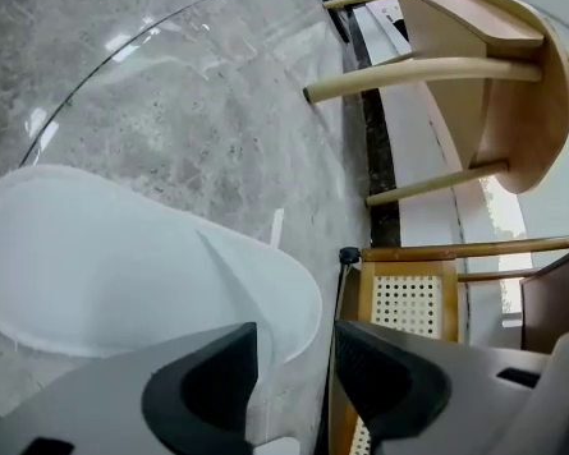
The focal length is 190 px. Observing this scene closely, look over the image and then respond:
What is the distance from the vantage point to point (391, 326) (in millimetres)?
238

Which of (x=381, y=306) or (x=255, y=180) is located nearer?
(x=255, y=180)

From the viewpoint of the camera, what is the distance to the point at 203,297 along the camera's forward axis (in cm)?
12.5

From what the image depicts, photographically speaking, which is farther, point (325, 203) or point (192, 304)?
point (325, 203)

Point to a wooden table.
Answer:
(496, 55)

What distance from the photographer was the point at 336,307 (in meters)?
0.312

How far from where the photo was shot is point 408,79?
233mm

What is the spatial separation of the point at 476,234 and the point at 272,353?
61.9 cm

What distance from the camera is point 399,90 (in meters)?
0.797

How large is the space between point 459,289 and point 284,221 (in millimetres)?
550

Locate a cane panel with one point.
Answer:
[407, 300]

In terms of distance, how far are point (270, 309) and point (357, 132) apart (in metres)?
0.677

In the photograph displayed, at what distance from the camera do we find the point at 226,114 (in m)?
0.152

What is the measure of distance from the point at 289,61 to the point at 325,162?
0.583 feet

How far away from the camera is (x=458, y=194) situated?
0.474 metres

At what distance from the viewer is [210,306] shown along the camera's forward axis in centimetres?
12.8

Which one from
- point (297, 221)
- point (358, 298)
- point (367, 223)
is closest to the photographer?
point (297, 221)

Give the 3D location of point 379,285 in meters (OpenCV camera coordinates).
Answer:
(0.148, 0.093, 0.276)

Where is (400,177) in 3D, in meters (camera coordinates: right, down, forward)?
(0.427, -0.190, 0.628)
